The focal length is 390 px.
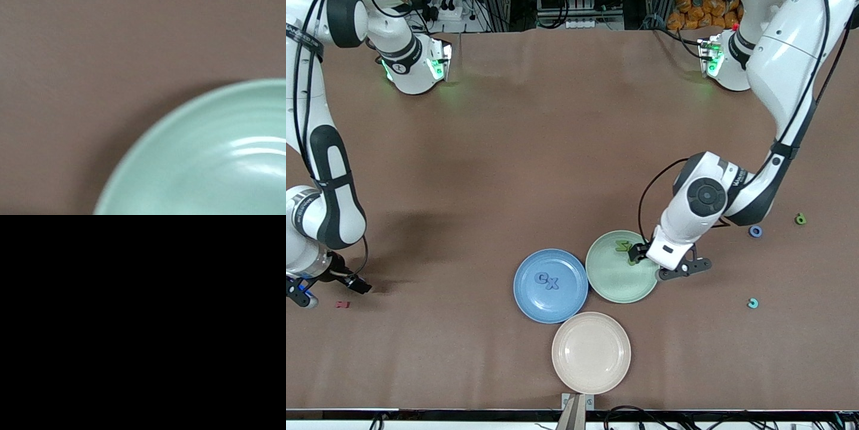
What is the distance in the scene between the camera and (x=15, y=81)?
210 millimetres

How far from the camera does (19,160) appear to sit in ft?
0.687

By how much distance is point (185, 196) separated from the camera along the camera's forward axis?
213mm

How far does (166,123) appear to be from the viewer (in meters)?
0.189

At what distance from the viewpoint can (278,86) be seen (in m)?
0.194

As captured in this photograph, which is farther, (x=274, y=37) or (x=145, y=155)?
(x=274, y=37)

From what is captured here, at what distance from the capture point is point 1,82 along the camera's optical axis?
20.9 centimetres

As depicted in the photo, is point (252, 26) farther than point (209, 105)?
Yes

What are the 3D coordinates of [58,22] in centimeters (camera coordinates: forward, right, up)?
(21.2, -4.4, 4.4)

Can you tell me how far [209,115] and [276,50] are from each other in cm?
5.9

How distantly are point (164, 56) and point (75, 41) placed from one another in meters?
0.049

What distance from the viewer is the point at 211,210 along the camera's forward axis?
0.705 ft

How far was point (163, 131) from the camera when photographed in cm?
19.2

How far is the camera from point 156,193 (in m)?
0.209

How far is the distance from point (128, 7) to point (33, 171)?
0.102 meters

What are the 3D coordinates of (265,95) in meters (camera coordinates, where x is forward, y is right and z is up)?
(0.201, 0.063, 0.006)

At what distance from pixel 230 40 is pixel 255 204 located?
93 mm

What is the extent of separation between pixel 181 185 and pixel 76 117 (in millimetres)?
69

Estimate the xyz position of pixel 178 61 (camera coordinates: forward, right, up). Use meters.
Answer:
(0.218, 0.019, 0.025)

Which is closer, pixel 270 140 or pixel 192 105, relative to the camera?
pixel 192 105
